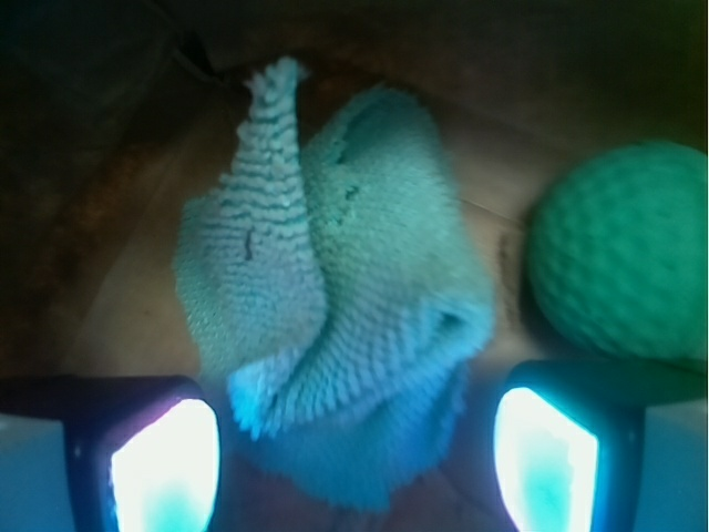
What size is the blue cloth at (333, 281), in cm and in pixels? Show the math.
Real size ≈ 9.0 cm
Edge pixels: (262, 463), (407, 94)
Apparent size = √((407 − 262)² + (463 − 94)²) = 396 px
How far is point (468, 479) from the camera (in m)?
0.078
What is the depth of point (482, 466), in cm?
7.9
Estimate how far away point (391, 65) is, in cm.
8.8
